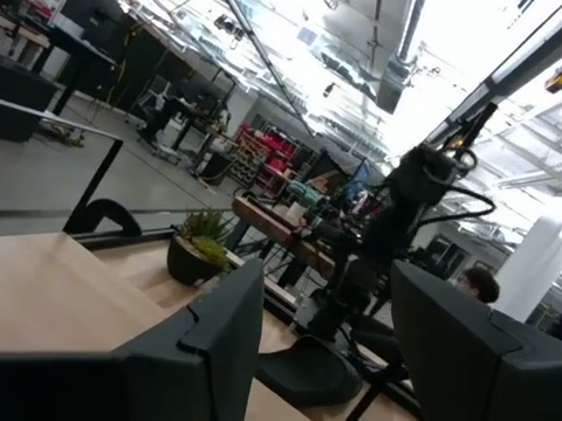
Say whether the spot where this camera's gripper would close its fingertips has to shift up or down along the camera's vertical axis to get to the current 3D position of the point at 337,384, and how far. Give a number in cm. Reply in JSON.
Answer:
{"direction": "down", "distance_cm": 23.7}

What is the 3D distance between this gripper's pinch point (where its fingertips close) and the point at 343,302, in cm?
66.5

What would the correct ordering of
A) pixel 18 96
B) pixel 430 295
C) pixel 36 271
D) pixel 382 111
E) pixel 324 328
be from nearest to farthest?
pixel 430 295 < pixel 36 271 < pixel 324 328 < pixel 18 96 < pixel 382 111

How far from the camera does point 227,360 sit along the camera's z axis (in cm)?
7.0

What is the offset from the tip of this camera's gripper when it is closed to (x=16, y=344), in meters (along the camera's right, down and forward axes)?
(-0.211, 0.079, 0.178)

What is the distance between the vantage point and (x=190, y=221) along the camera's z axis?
27.28 inches

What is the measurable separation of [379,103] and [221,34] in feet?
7.095

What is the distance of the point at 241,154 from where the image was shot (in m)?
5.003

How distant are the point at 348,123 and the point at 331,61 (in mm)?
772

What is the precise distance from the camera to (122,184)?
12.815 ft

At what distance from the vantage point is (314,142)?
15.959ft

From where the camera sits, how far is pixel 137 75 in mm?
4771

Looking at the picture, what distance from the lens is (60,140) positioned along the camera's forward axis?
4.282 meters

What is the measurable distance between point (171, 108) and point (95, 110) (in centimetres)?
90.3

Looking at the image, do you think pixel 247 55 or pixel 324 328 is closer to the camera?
pixel 324 328

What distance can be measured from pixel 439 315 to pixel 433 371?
1.3 cm

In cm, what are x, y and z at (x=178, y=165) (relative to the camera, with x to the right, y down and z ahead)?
(-138.4, -61.1, 522.8)

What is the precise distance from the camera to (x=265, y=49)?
4.791 metres

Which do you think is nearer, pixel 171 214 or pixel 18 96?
pixel 18 96

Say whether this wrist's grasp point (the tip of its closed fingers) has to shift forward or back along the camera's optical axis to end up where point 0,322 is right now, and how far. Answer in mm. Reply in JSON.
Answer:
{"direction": "forward", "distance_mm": 188}

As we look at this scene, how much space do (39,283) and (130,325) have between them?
0.302ft

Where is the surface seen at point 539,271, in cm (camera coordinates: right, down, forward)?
(261.3, 62.2, 368.1)

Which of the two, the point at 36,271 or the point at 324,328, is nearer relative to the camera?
the point at 36,271

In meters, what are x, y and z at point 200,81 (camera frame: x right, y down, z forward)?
(-1.029, -1.669, 4.952)

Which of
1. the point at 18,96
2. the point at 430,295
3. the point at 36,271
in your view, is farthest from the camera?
the point at 18,96

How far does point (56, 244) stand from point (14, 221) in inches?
91.52

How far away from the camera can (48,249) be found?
1.385 ft
